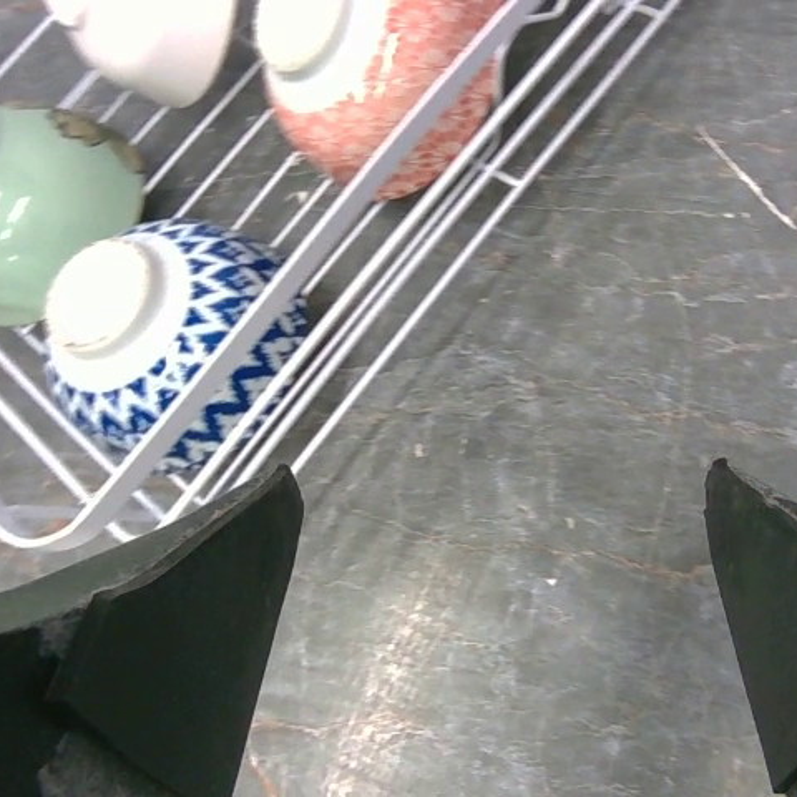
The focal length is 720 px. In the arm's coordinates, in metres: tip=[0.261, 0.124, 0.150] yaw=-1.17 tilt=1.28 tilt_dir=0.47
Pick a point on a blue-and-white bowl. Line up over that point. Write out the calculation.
Blue-and-white bowl: at (156, 289)
Where the gripper would land: (585, 576)
Gap right in the picture: about -0.149 m
Gap up in the picture: about 0.101 m
Picture right, in the arm's axes = (cos(yaw), sin(yaw)) = (cos(-1.17), sin(-1.17)) = (0.390, -0.921)
Picture up, in the arm's axes = (-sin(yaw), cos(yaw)) = (0.921, 0.390)
Move = gap right * picture right + gap up * picture up = -0.149 * (0.390, -0.921) + 0.101 * (0.921, 0.390) = (0.035, 0.177) m
Goal = tip + move = (0.261, 0.124) + (0.035, 0.177) = (0.296, 0.301) m
Distance to move = sqrt(0.035^2 + 0.177^2) = 0.180 m
Lined up already (within 0.02 m)? 0.180 >= 0.02, so no
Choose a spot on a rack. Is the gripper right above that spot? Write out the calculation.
Rack: at (293, 215)
Where the gripper would land: (585, 576)
Gap right in the picture: about -0.143 m
Gap up in the picture: about 0.186 m
Picture right, in the arm's axes = (cos(yaw), sin(yaw)) = (cos(-1.17), sin(-1.17)) = (0.390, -0.921)
Picture up, in the arm's axes = (-sin(yaw), cos(yaw)) = (0.921, 0.390)
Move = gap right * picture right + gap up * picture up = -0.143 * (0.390, -0.921) + 0.186 * (0.921, 0.390) = (0.116, 0.204) m
Goal = tip + move = (0.261, 0.124) + (0.116, 0.204) = (0.377, 0.328) m
Distance to move = sqrt(0.116^2 + 0.204^2) = 0.235 m
Lined up (within 0.02 m)? 0.235 >= 0.02, so no
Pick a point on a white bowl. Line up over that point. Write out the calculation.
White bowl: at (151, 42)
Where the gripper would land: (585, 576)
Gap right in the picture: about -0.175 m
Gap up in the picture: about 0.230 m
Picture right, in the arm's axes = (cos(yaw), sin(yaw)) = (cos(-1.17), sin(-1.17)) = (0.390, -0.921)
Picture up, in the arm's axes = (-sin(yaw), cos(yaw)) = (0.921, 0.390)
Move = gap right * picture right + gap up * picture up = -0.175 * (0.390, -0.921) + 0.230 * (0.921, 0.390) = (0.144, 0.251) m
Goal = tip + move = (0.261, 0.124) + (0.144, 0.251) = (0.405, 0.375) m
Distance to move = sqrt(0.144^2 + 0.251^2) = 0.289 m
Lined up already (within 0.02 m)? 0.289 >= 0.02, so no
